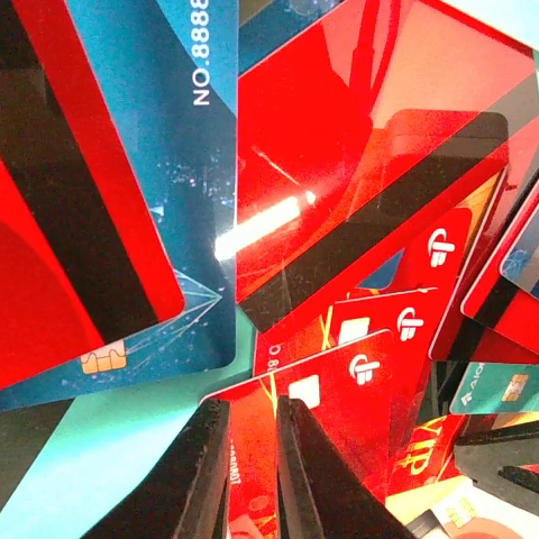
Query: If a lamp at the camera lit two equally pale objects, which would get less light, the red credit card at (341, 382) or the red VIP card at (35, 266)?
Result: the red credit card
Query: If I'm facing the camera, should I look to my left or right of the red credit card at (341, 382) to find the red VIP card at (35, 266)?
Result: right
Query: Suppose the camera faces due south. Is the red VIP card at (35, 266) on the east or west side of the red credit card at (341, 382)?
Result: east
